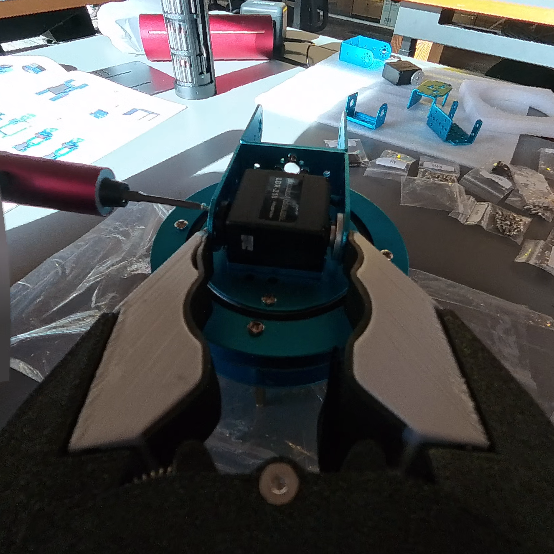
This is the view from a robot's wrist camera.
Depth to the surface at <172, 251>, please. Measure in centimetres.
15.4cm
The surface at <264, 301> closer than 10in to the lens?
yes
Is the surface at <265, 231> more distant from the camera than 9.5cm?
yes
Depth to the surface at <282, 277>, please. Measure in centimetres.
14.4cm
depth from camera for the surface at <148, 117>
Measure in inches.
16.0in
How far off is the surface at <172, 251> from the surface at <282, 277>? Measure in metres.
0.053m
